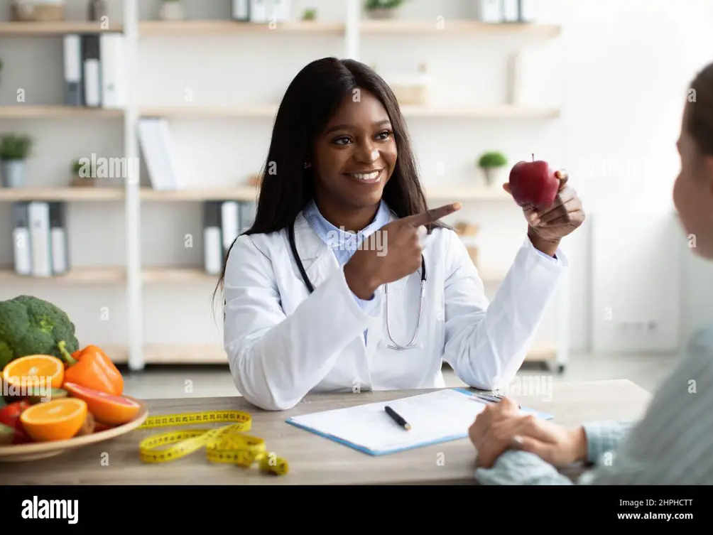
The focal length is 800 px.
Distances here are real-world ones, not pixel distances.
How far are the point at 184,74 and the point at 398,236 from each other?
126 inches

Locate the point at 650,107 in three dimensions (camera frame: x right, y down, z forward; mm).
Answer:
(1624, -884, 4409)

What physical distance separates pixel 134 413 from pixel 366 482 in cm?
39

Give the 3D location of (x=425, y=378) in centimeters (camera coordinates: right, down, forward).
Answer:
(14, 23, 168)

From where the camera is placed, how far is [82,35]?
13.0 feet

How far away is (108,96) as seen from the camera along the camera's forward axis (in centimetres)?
400

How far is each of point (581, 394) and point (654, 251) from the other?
330 centimetres

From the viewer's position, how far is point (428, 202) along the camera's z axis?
4.25 meters

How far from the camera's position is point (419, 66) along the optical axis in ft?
13.6

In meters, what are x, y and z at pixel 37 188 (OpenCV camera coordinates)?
(-1.64, -0.41, 4.11)

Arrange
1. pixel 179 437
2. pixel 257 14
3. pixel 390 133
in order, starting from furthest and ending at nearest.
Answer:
pixel 257 14 → pixel 390 133 → pixel 179 437

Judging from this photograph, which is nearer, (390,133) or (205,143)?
(390,133)

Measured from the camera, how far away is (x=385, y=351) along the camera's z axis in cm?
165

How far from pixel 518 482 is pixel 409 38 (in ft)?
11.7

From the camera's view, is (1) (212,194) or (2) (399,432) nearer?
(2) (399,432)

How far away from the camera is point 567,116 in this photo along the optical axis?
4394mm

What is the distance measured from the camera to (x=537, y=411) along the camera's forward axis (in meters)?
1.28

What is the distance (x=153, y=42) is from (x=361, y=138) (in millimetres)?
2909

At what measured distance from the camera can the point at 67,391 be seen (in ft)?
3.71

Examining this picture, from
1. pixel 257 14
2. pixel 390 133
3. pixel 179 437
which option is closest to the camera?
pixel 179 437

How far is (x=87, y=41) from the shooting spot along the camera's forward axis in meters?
3.96

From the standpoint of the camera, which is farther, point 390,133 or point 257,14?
point 257,14

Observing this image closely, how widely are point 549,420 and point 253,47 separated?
133 inches
